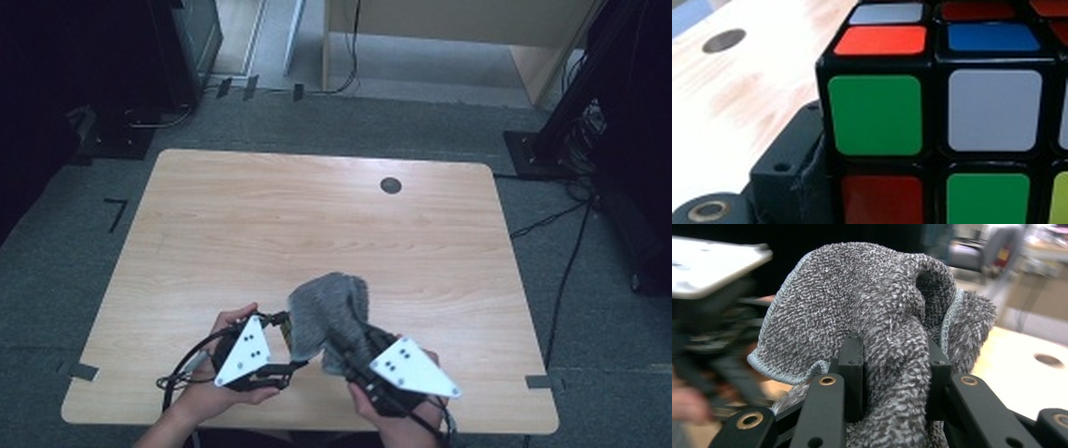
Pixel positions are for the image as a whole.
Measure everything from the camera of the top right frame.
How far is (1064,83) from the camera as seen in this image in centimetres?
7.2

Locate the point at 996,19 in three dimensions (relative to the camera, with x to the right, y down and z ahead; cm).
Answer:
(2.6, -1.9, 8.8)

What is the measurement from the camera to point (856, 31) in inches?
3.53

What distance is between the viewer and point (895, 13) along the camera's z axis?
97 mm

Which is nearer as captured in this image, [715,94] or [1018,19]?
[1018,19]

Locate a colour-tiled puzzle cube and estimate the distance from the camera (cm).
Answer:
(994,170), 8.1 cm

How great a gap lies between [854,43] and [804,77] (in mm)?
315

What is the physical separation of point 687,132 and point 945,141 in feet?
1.115

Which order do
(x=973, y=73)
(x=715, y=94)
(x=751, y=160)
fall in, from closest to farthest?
(x=973, y=73) < (x=751, y=160) < (x=715, y=94)

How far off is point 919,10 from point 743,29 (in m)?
0.449

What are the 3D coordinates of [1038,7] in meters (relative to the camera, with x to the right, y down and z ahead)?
(0.037, -0.023, 0.093)

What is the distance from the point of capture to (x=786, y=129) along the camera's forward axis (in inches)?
3.63

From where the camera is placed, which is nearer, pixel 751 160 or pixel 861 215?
pixel 861 215

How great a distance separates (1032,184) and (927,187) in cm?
2.0

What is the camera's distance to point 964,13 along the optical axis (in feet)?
0.303

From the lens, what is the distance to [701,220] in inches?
2.88

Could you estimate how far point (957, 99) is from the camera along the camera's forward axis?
0.077 m

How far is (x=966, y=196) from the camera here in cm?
8.4
